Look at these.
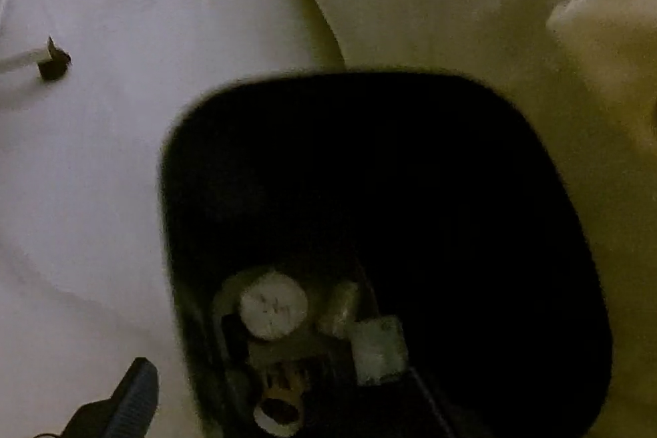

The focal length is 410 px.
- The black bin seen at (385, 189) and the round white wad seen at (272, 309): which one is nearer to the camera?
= black bin
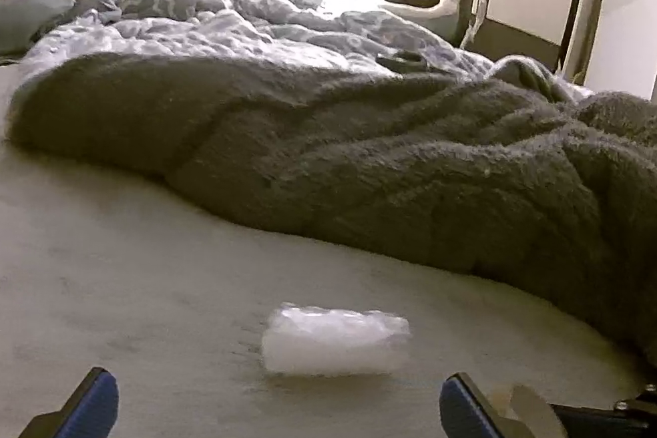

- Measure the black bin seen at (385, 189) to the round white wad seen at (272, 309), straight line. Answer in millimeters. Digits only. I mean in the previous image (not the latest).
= 165
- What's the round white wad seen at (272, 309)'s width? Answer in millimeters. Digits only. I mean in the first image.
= 67
